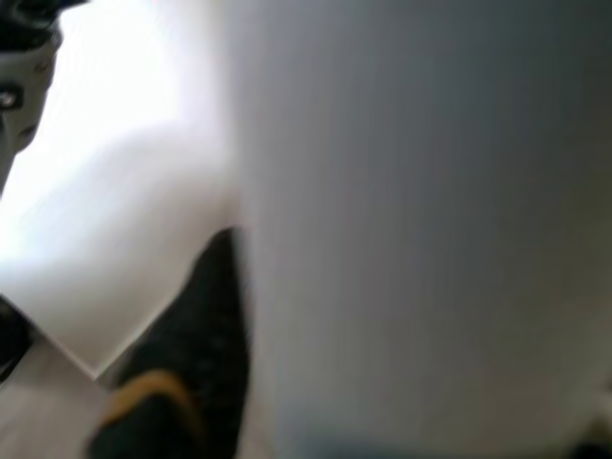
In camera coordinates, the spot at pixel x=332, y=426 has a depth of 2 inches.
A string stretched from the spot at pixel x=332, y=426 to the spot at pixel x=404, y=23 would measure 2 inches.
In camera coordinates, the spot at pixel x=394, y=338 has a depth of 2 inches.
